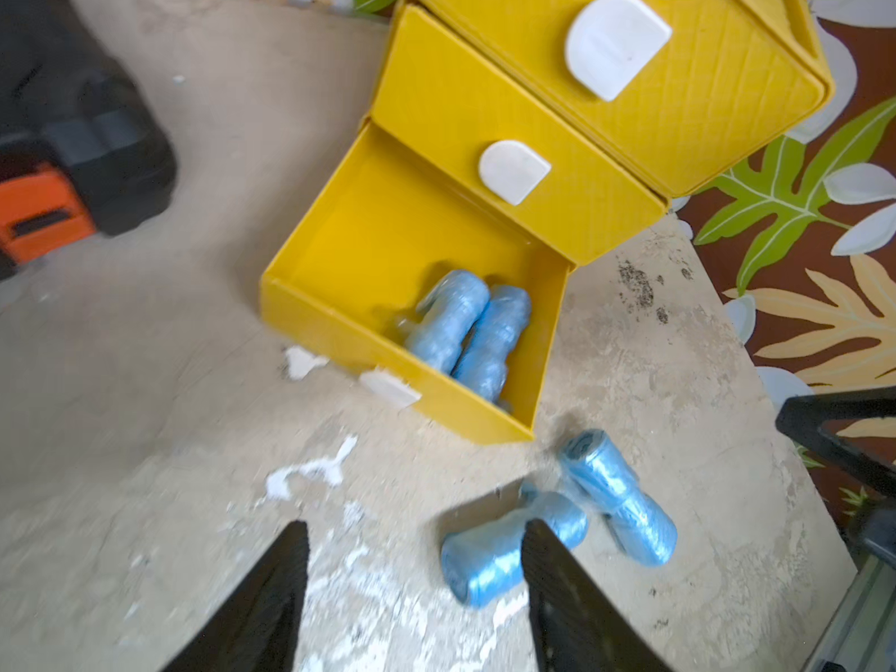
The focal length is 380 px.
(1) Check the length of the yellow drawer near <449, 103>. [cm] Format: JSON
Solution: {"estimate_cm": 18.0}
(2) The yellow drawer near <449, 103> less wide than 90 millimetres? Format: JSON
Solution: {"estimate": true}
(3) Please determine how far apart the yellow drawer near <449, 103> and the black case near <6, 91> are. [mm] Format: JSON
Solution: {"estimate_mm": 208}
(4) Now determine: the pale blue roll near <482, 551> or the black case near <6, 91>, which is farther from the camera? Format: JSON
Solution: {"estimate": "pale blue roll"}
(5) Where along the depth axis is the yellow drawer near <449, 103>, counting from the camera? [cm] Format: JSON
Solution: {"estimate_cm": 22.0}
